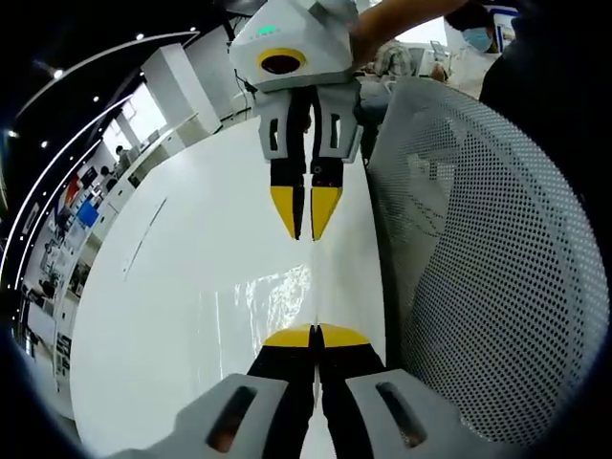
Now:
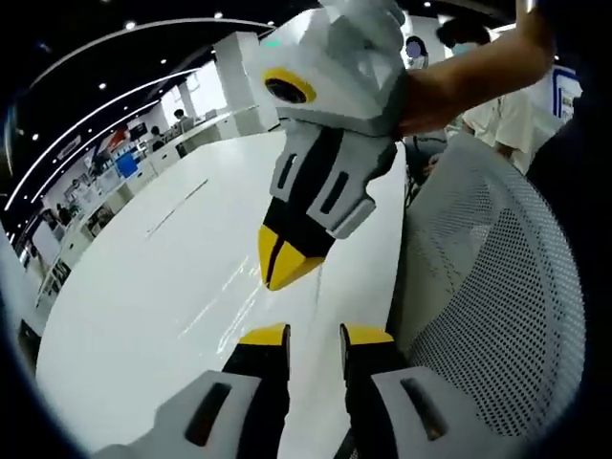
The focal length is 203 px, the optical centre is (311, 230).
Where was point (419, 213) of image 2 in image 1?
[380, 166]
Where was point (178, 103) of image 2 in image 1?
[119, 137]
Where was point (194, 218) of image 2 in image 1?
[162, 241]
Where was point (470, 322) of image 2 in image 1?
[467, 258]
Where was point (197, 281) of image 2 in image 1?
[183, 302]
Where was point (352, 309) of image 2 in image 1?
[340, 280]
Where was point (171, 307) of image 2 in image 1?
[168, 337]
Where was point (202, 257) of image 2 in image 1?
[180, 277]
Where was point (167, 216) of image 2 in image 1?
[138, 248]
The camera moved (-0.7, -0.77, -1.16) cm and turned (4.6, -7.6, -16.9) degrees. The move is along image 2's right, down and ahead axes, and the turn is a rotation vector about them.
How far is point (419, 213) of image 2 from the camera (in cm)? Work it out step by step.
Same point in image 1: (380, 166)
Lens distortion: too large to triangulate
Depth: about 27.5 cm
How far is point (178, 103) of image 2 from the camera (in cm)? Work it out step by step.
Same point in image 1: (119, 137)
Lens distortion: too large to triangulate
Depth: about 443.0 cm
